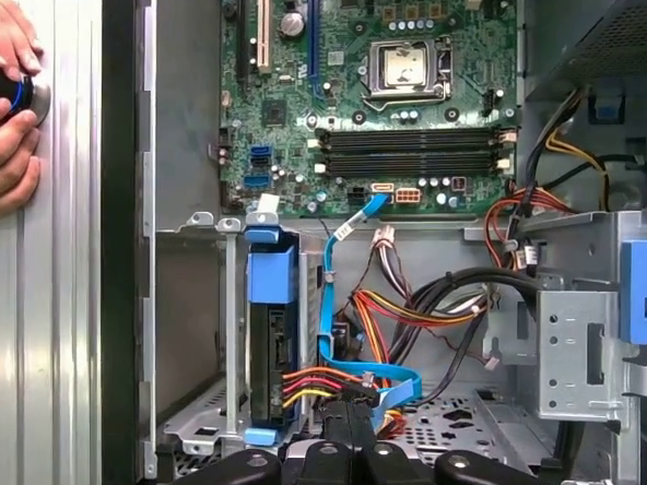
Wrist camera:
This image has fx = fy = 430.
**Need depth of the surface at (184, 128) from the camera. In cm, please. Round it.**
32 cm.

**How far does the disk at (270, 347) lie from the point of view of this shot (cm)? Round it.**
23 cm.

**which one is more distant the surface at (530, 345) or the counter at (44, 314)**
The counter at (44, 314).

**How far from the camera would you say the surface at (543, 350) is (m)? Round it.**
0.20 m.

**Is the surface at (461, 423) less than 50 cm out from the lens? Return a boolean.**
True

